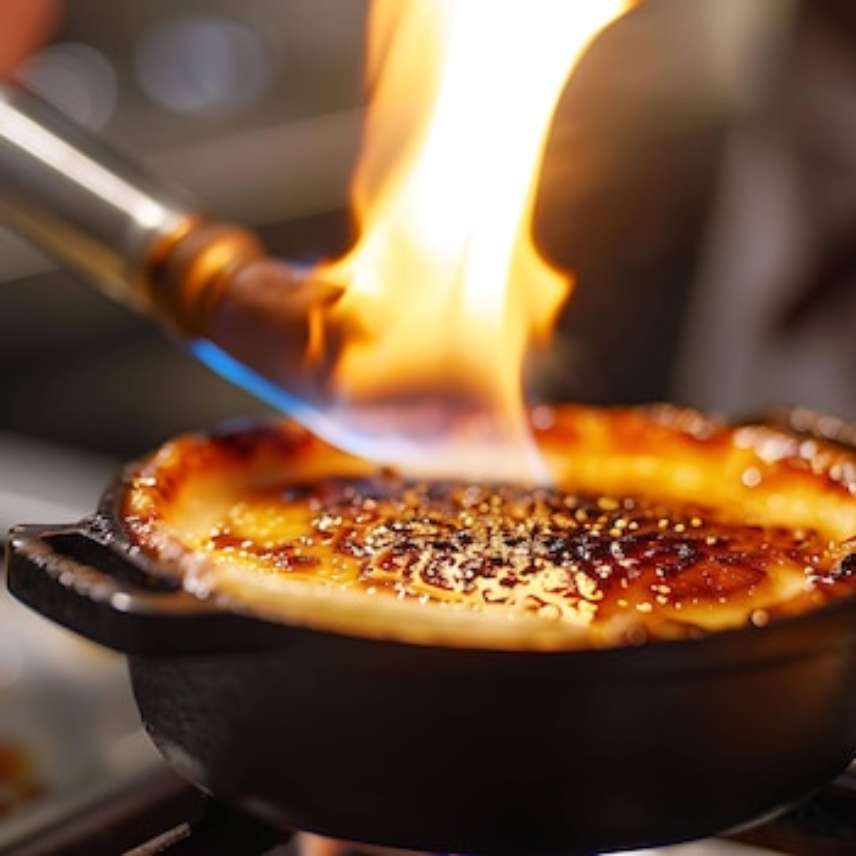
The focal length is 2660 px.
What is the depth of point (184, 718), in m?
0.383
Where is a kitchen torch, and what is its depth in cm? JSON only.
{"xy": [118, 225], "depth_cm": 46.8}
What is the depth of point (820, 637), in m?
0.367
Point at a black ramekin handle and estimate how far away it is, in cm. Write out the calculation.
Location: (110, 593)
Opposite edges: (6, 549), (245, 645)
Size in pixels = sqrt((245 - 6)^2 + (645 - 549)^2) = 258 px
Real size ≈ 3.6 cm
Distance from the camera = focal length * real size / size in pixels = 2660 * 3.6 / 258 = 37.1 cm
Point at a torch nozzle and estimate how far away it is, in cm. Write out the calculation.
Location: (249, 313)
Opposite edges: (171, 249), (328, 379)
Size in pixels = sqrt((328 - 171)^2 + (379 - 249)^2) = 204 px
Real size ≈ 3.4 cm
Distance from the camera = focal length * real size / size in pixels = 2660 * 3.4 / 204 = 44.3 cm
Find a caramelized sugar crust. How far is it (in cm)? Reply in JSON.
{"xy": [525, 547], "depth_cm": 40.7}
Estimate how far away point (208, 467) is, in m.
0.436
